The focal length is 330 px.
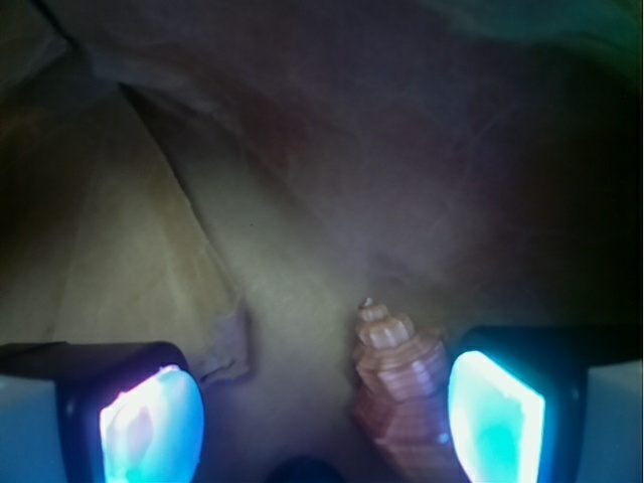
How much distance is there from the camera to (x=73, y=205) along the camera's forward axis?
93 millimetres

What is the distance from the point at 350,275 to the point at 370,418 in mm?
35

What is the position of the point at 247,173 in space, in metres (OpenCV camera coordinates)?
(-0.017, -0.020, 0.094)

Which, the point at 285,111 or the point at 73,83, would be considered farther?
the point at 73,83

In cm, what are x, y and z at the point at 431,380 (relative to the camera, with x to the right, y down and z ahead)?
(2.9, 3.1, 7.5)

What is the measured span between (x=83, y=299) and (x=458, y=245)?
0.316 ft

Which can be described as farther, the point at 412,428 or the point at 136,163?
the point at 136,163

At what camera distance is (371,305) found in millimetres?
85

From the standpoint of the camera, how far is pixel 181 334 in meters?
0.08

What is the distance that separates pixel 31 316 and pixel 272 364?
0.07 metres

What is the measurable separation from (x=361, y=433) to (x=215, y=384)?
0.04 metres

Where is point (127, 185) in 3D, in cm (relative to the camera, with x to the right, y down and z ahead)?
(-5.1, -1.7, 9.3)

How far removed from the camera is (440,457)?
73 millimetres

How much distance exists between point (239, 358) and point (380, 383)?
0.112 ft

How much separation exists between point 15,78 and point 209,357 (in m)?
0.09

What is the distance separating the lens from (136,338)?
0.08 metres

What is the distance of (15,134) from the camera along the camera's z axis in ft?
0.31

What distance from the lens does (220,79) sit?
0.08 meters

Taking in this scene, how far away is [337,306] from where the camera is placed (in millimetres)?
88

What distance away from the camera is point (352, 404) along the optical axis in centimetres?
8.3
